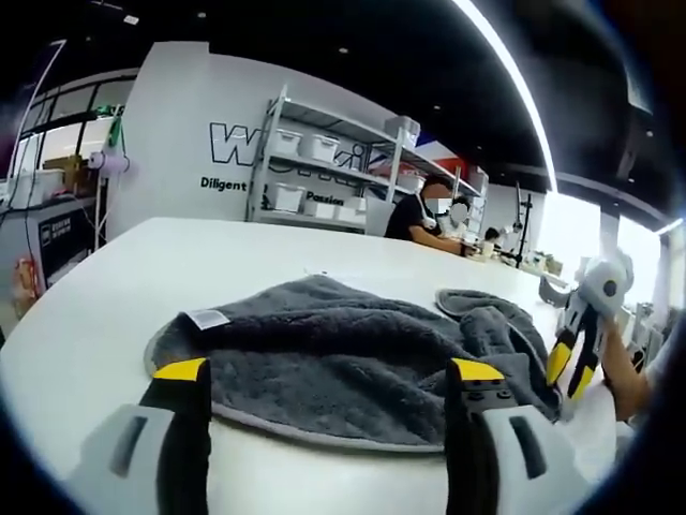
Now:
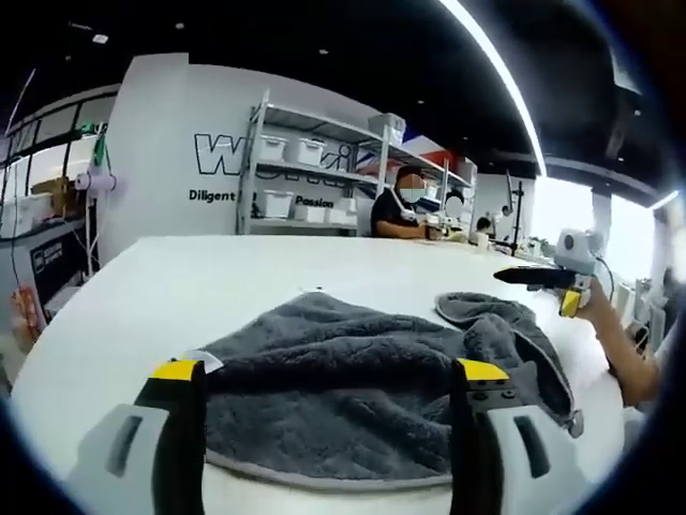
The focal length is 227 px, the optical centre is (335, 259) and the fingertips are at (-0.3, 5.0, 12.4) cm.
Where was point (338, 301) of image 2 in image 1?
[342, 285]
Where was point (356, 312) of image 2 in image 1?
[358, 295]
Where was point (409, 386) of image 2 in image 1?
[406, 361]
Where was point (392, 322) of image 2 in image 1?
[393, 305]
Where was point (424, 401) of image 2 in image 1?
[420, 376]
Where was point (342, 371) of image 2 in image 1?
[342, 337]
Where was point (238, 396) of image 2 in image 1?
[240, 352]
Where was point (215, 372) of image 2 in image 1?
[221, 327]
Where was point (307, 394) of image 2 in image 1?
[306, 357]
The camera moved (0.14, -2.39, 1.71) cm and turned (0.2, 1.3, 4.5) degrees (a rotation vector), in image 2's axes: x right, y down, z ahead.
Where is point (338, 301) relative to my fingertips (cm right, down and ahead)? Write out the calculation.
In image 1: (342, 285)
Lens distortion: small
Corrected for the turn = (342, 285) rotated by (-0.2, -1.3, -4.5) degrees = (339, 285)
Disparity in y = 285 − 301 = -16 px
Pixels from centre = 285 − 259 = 26 px
Depth = (focal length × move down − pixels from centre × move ahead) ÷ disparity = (227 × (-2.39) − 26 × 1.71) ÷ (-16) = (-542.53 − 44.46) ÷ (-16) = -586.99 ÷ (-16) = 36.7 cm
Right of the camera = (x − centre x) × depth ÷ focal length = (338 − 335) × 36.7 ÷ 227 = 0.5 cm
Down from the camera = (y − centre y) × depth ÷ focal length = (301 − 259) × 36.7 ÷ 227 = 6.8 cm
From the fingertips = (right, down, depth) − fingertips = (0.5, 6.8, 36.7) − (-0.3, 5.0, 12.4) = (0.8, 1.8, 24.3) cm
Is that point where the fingertips would close? no
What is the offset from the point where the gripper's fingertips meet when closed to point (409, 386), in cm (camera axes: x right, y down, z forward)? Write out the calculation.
In image 1: (406, 361)
Lens distortion: too large to triangulate
Estimated depth ≈ 15.9 cm
Right of the camera ≈ 6.2 cm
Down from the camera ≈ 10.5 cm
From the fingertips = (right, down, depth) − fingertips = (6.2, 10.5, 15.9) − (-0.3, 5.0, 12.4) = (6.5, 5.5, 3.5) cm
Is that point where the fingertips would close? no
